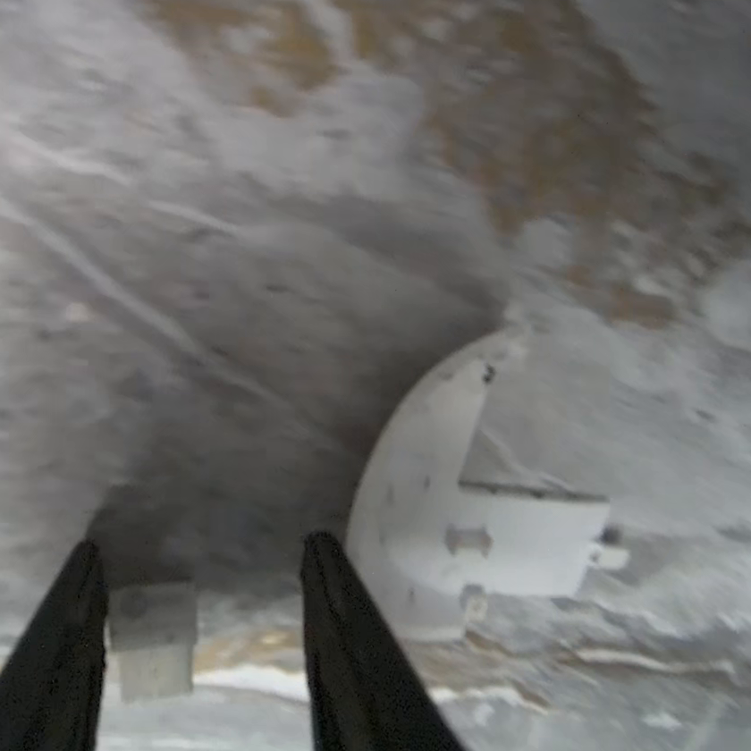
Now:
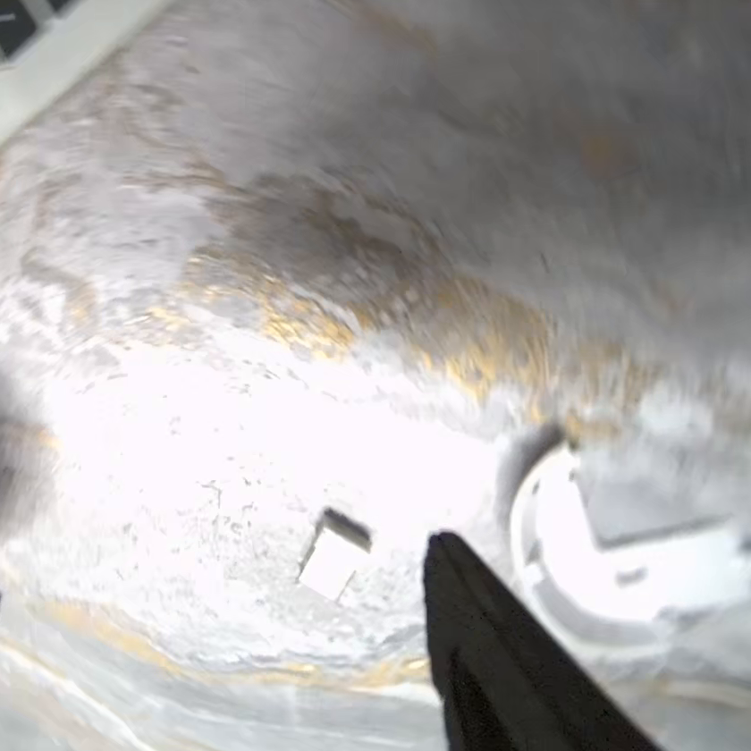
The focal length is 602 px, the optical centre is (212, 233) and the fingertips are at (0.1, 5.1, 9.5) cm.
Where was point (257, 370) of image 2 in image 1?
[114, 101]
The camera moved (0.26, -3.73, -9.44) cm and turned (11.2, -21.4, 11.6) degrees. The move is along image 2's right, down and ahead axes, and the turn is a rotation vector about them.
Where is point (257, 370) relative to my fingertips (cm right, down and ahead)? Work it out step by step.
In image 1: (114, 101)
Lens distortion: small, but non-square pixels can throw off triangulation
Depth by eye ≈ 17.2 cm
Right of the camera ≈ 1.3 cm
Down from the camera ≈ 3.6 cm
Offset = (right, down, depth) − fingertips = (1.3, 3.6, 17.2) − (0.1, 5.1, 9.5) = (1.2, -1.5, 7.7) cm
Between the fingers? no
